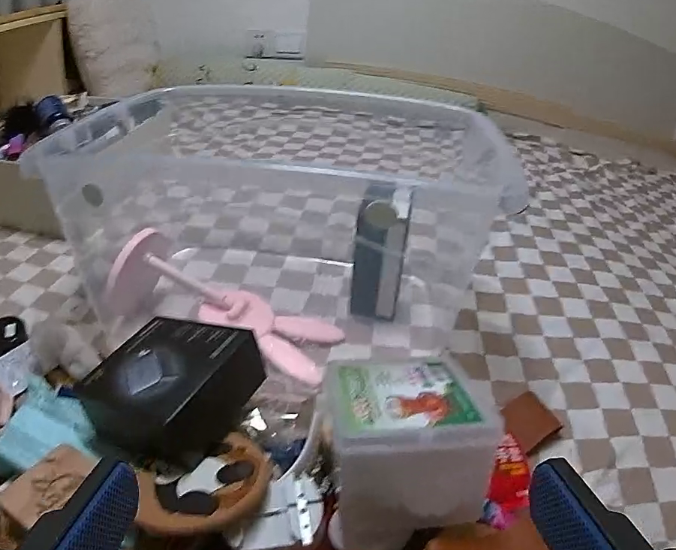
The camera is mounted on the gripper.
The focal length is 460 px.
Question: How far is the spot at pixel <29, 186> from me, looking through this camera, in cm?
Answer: 53 centimeters

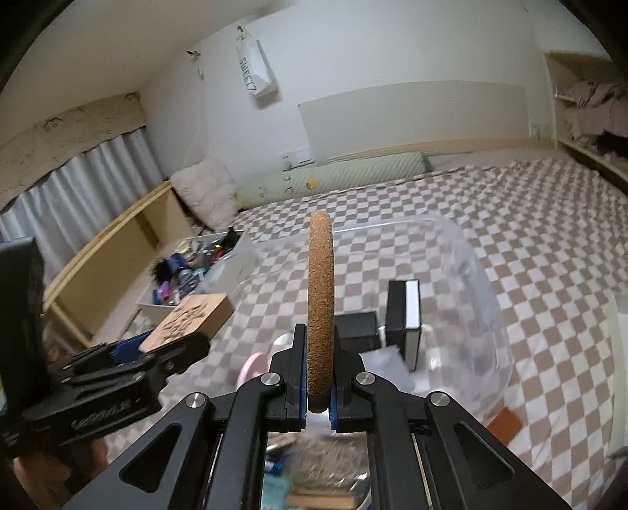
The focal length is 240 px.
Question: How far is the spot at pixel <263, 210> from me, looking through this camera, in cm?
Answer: 102 centimeters

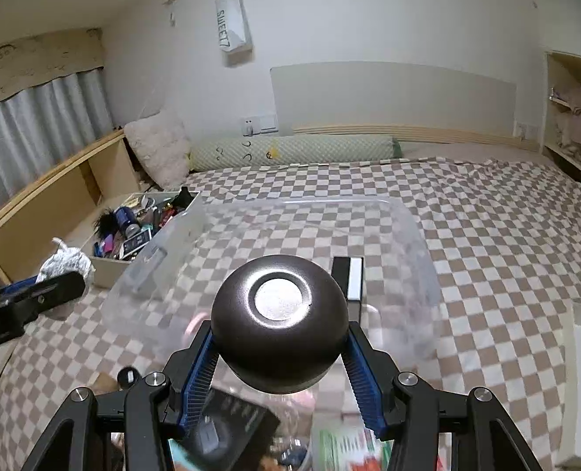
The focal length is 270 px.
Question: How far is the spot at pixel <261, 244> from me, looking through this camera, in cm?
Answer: 66 centimeters

